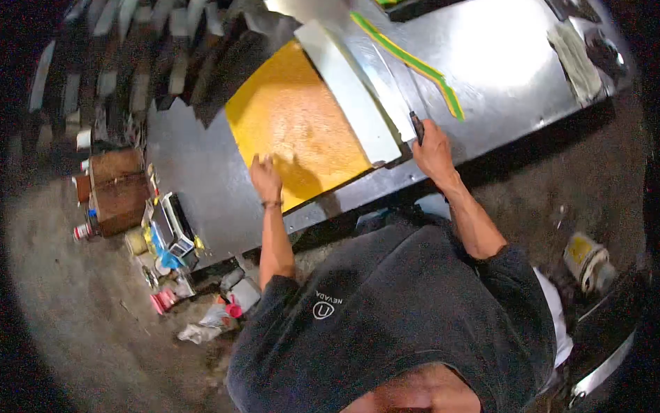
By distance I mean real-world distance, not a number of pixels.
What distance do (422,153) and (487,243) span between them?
0.21m

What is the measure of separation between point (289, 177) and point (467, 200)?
0.44 meters

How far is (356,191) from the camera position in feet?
1.80

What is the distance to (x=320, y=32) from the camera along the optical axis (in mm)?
423

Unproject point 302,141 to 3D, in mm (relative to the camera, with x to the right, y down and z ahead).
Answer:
(-72, -169, 541)

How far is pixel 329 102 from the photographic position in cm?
48.7

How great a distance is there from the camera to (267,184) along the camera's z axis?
468 millimetres

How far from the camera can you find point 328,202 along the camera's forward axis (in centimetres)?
59.0

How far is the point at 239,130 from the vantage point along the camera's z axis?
60.7cm

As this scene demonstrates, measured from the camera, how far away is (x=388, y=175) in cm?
51.2

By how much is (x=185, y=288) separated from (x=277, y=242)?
1511 mm

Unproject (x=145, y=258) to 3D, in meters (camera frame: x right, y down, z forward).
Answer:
(-2.016, 0.569, 1.640)

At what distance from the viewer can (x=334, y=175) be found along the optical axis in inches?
20.83

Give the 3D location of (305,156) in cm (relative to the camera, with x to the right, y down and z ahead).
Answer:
(-6.2, -12.8, 54.6)

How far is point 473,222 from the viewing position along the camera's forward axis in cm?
31.7
